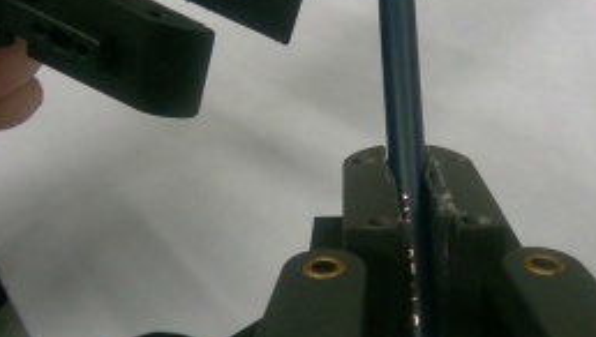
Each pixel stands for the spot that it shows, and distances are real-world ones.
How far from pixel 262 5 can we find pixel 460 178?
108mm

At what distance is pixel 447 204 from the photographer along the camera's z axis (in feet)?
0.272

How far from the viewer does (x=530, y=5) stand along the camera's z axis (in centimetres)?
22.3

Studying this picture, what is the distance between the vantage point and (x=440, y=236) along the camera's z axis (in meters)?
0.082

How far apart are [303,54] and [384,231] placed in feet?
0.725

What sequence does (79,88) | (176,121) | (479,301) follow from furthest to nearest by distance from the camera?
(79,88)
(176,121)
(479,301)

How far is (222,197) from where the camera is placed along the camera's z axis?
9.92 inches

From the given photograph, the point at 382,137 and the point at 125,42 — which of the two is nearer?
the point at 125,42

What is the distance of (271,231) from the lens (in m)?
0.222

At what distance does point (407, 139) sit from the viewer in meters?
0.098

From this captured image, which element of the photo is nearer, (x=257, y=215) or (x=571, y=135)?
(x=571, y=135)

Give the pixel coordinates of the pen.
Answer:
(400, 91)

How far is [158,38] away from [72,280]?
205 millimetres

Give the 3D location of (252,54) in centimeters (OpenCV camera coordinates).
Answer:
(-2.5, -6.8, 31.2)

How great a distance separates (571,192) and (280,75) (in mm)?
171

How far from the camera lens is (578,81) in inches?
7.35

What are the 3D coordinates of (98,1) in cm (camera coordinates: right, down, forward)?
(-4.0, -3.4, 11.3)

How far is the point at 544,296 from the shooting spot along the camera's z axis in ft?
0.203
